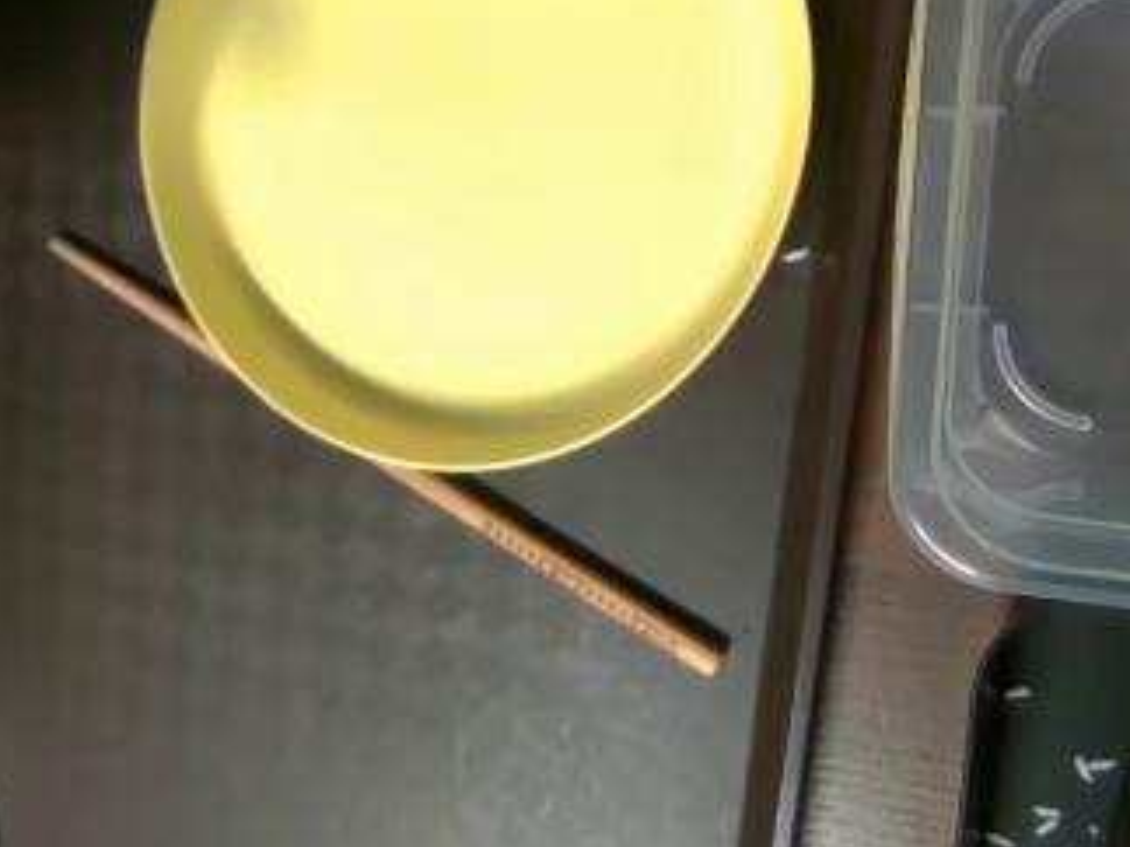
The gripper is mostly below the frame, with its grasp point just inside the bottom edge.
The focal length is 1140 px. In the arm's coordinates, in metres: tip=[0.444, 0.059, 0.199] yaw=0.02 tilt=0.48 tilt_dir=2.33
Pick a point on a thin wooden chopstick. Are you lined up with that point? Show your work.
Thin wooden chopstick: pixel (571, 575)
Where the gripper would land: (805, 498)
Gap right in the image ~ -0.062 m
Gap up in the image ~ -0.026 m
Image right, in the arm's axes = (cos(yaw), sin(yaw)) = (cos(0.02), sin(0.02)) = (1.000, 0.020)
Image up, in the arm's axes = (-sin(yaw), cos(yaw)) = (-0.020, 1.000)
Move = gap right * image right + gap up * image up = -0.062 * (1.000, 0.020) + (-0.026) * (-0.020, 1.000) = (-0.061, -0.027) m
Goal = tip + move = (0.444, 0.059) + (-0.061, -0.027) = (0.383, 0.032) m
Distance to move = sqrt((-0.061)**2 + (-0.027)**2) = 0.067 m
Lined up (within 0.02 m)? 0.067 >= 0.02, so no
